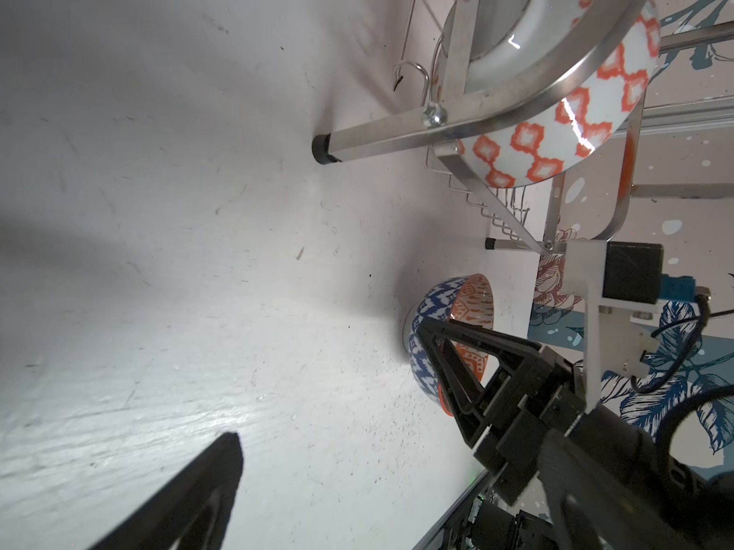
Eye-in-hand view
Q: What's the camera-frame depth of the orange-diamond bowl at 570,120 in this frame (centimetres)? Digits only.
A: 13.1
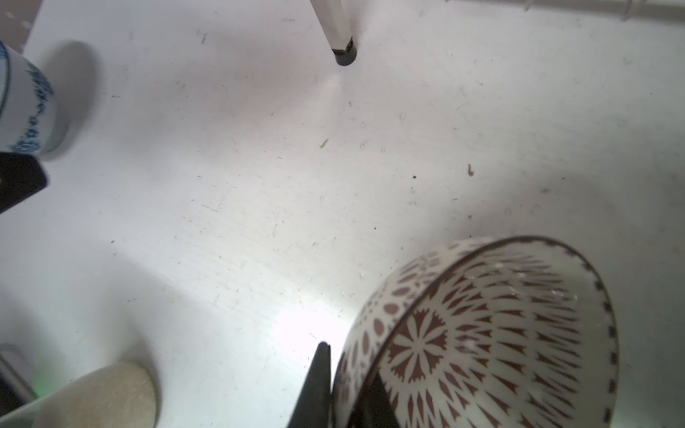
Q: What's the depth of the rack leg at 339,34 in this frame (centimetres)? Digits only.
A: 15.9
